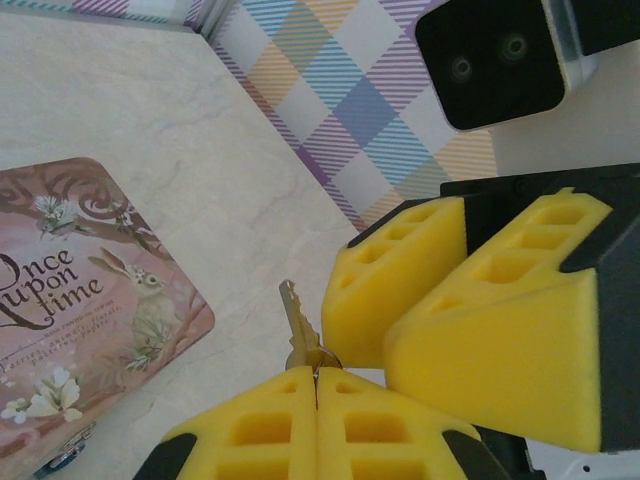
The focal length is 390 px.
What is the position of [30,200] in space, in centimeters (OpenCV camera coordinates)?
(-20.0, -2.9, 27.3)

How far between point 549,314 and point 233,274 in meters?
0.421

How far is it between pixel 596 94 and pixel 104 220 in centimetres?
30.9

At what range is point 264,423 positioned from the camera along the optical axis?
0.071m

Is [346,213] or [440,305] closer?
[440,305]

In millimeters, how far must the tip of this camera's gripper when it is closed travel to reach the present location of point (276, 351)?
364

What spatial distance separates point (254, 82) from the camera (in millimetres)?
763

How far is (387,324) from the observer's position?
104 mm

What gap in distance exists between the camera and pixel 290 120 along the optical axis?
2.471 feet

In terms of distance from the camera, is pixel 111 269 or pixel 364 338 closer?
pixel 364 338

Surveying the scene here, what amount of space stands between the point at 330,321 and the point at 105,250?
25.1 cm

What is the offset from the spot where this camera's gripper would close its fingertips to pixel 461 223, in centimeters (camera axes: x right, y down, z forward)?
(4.5, -4.1, 2.9)

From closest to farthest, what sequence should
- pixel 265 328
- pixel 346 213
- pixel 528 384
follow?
pixel 528 384 < pixel 265 328 < pixel 346 213

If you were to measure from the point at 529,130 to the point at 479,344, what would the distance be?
0.093m

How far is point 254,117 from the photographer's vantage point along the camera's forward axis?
677mm

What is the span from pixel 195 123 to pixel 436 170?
38.7 centimetres

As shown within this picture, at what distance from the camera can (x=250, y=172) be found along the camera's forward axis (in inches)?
23.10

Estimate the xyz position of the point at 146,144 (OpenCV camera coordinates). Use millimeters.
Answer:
(-209, -121, 486)

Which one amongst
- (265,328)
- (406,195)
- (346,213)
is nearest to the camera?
(265,328)

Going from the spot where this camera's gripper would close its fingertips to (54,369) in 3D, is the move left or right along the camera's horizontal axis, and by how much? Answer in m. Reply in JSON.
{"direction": "left", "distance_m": 0.155}

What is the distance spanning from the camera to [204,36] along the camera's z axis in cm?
75.3

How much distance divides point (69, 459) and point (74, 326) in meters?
0.083

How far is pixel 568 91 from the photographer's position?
0.367 ft

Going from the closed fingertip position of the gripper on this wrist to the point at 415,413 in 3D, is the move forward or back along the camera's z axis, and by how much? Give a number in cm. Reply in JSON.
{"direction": "back", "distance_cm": 2.4}

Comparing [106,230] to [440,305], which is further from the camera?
[106,230]

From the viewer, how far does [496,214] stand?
0.438 ft

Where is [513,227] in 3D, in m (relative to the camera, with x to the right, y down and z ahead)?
(0.047, -0.003, 0.092)
